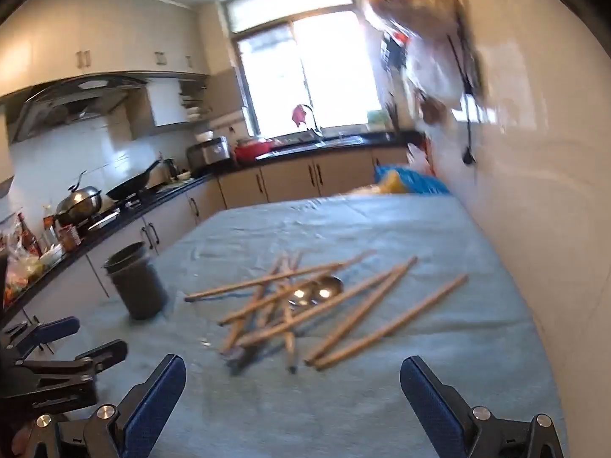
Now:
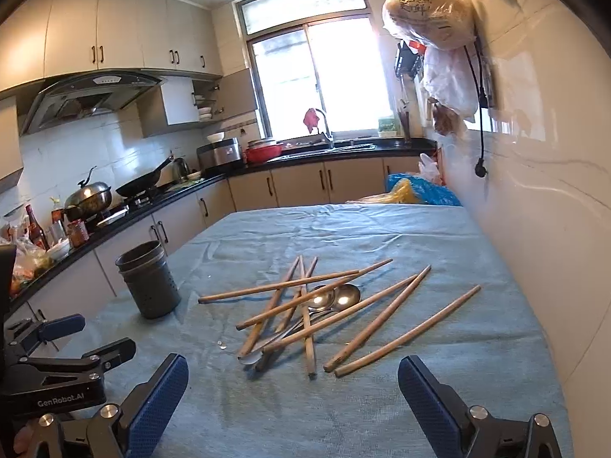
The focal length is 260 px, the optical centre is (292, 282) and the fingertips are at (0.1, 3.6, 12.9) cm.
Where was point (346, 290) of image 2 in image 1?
[329, 283]
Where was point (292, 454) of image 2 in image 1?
[271, 448]
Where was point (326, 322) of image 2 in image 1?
[307, 315]
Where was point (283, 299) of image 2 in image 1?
[266, 294]
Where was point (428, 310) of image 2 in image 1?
[412, 301]
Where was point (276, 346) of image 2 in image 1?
[258, 341]
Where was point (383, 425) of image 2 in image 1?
[363, 419]
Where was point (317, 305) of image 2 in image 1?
[300, 299]
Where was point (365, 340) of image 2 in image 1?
[347, 332]
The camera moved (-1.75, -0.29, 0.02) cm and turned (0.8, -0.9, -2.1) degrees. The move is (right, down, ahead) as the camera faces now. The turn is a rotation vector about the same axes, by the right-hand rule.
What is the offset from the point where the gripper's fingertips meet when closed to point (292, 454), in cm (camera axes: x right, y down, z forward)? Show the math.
Match in image 1: (271, 448)
Lens distortion: too large to triangulate
Depth by eye ≈ 16.5 cm
Right of the camera ≈ 0.0 cm
Down from the camera ≈ 13.0 cm
Offset = (right, down, depth) - fingertips = (0.0, 13.0, 16.5) - (0.1, 3.6, 12.9) = (-0.1, 9.4, 3.6) cm
Between the fingers? no
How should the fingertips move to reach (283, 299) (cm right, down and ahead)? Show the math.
Match in image 1: (266, 294)
Lens distortion: small
With the camera's turn undone = (266, 294) rotated by (-0.8, 0.9, 2.1) degrees = (270, 297)
Shift in x = 270 - 283 = -13 px
Pixels from centre = 270 - 292 = -22 px
Depth = (focal length * move right - pixels from centre * move ahead) / shift = (260 * (-1.75) - (-22) * 0.02) / (-13) = (-455 - (-0.44)) / (-13) = -454.56 / (-13) = 35.0 cm
Right of the camera = (x - centre x) * depth / focal length = (283 - 292) * 35.0 / 260 = -1.2 cm
Down from the camera = (y - centre y) * depth / focal length = (299 - 282) * 35.0 / 260 = 2.3 cm
Offset = (right, down, depth) - fingertips = (-1.2, 2.3, 35.0) - (0.1, 3.6, 12.9) = (-1.3, -1.3, 22.1) cm
Between the fingers? no
